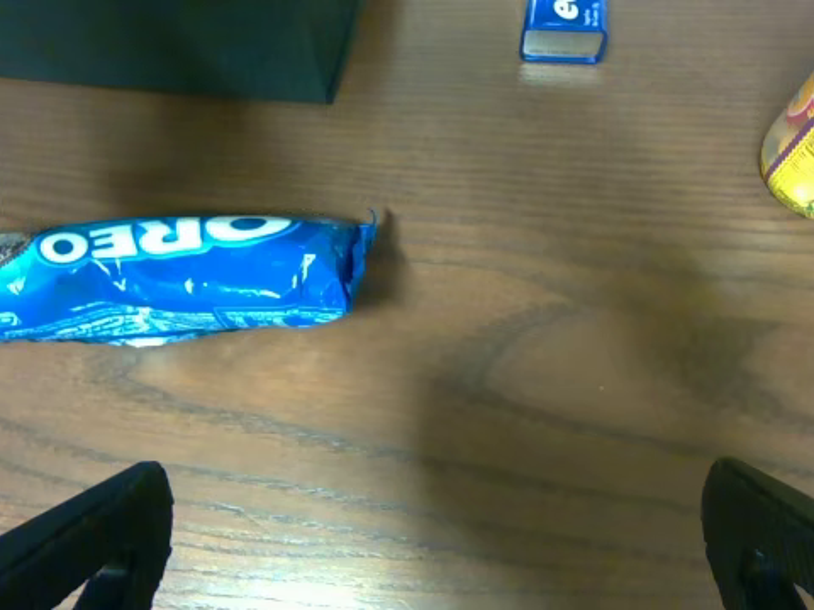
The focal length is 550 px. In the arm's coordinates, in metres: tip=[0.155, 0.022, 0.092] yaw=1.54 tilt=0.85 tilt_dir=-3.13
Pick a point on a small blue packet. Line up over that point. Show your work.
Small blue packet: at (563, 34)
Spot straight below the gripper: (445, 527)
Error right in the image ≈ 0.057 m
Error up in the image ≈ 0.208 m
Image right, in the arm's axes = (cos(yaw), sin(yaw)) = (cos(1.54), sin(1.54)) = (0.031, 1.000)
Image up, in the arm's axes = (-sin(yaw), cos(yaw)) = (-1.000, 0.031)
Move = error right · image right + error up · image up = 0.057 · (0.031, 1.000) + 0.208 · (-1.000, 0.031) = (-0.206, 0.063) m
New position = tip + move = (0.155, 0.022) + (-0.206, 0.063) = (-0.051, 0.085) m
Distance to move = √((-0.206)² + 0.063²) = 0.215 m
Lined up before moving (within 0.02 m)? 0.215 ≥ 0.02, so no
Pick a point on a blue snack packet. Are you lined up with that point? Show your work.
Blue snack packet: at (138, 282)
Spot straight below the gripper: (445, 527)
Error right in the image ≈ -0.100 m
Error up in the image ≈ 0.074 m
Image right, in the arm's axes = (cos(yaw), sin(yaw)) = (cos(1.54), sin(1.54)) = (0.031, 1.000)
Image up, in the arm's axes = (-sin(yaw), cos(yaw)) = (-1.000, 0.031)
Move = error right · image right + error up · image up = -0.100 · (0.031, 1.000) + 0.074 · (-1.000, 0.031) = (-0.077, -0.098) m
New position = tip + move = (0.155, 0.022) + (-0.077, -0.098) = (0.078, -0.076) m
Distance to move = √((-0.077)² + (-0.098)²) = 0.125 m
Lined up (within 0.02 m)? 0.125 ≥ 0.02, so no
